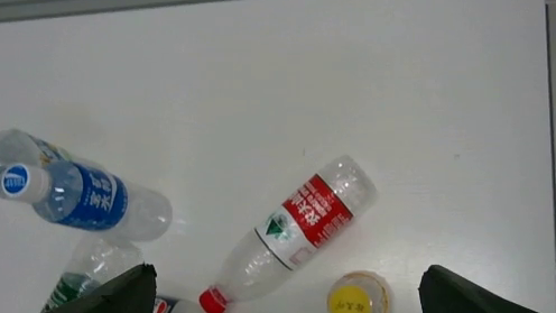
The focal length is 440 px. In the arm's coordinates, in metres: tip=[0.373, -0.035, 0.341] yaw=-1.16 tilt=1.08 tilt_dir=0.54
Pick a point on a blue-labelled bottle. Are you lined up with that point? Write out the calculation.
Blue-labelled bottle: pixel (74, 194)
Spot straight below the gripper: (353, 292)
Error right in the image ~ -0.247 m
Error up in the image ~ 0.091 m
Image right, in the arm's axes = (cos(yaw), sin(yaw)) = (cos(-1.16), sin(-1.16)) = (0.399, -0.917)
Image up, in the arm's axes = (-sin(yaw), cos(yaw)) = (0.917, 0.399)
Move = error right * image right + error up * image up = -0.247 * (0.399, -0.917) + 0.091 * (0.917, 0.399) = (-0.015, 0.263) m
Goal = tip + move = (0.373, -0.035) + (-0.015, 0.263) = (0.358, 0.228) m
Distance to move = sqrt((-0.015)**2 + 0.263**2) = 0.263 m
Lined up (within 0.02 m)? 0.263 >= 0.02, so no
